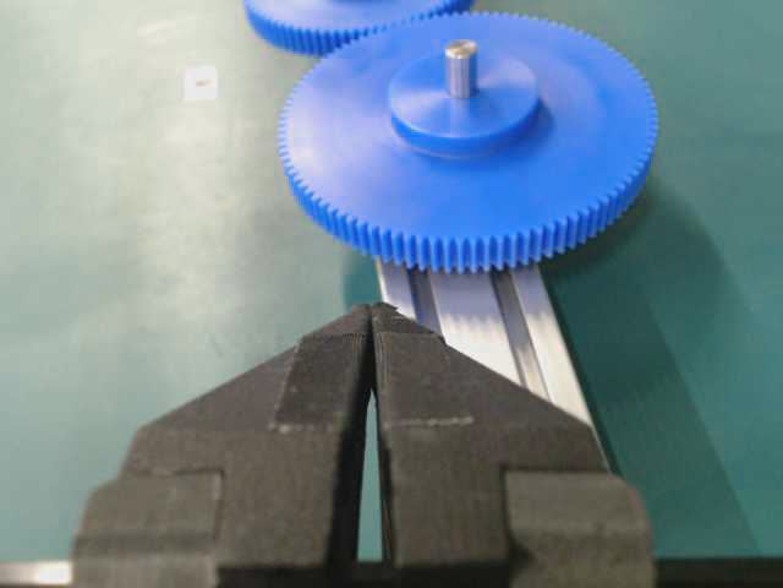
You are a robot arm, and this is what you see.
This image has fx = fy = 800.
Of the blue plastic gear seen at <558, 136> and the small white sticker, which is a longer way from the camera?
the small white sticker

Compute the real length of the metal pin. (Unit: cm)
2.2 cm

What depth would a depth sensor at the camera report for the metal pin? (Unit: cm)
30.0 cm

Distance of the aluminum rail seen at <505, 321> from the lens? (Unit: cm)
29.9 cm

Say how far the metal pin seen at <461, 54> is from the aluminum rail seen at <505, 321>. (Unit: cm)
10.2 cm

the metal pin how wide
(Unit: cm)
1.1 cm

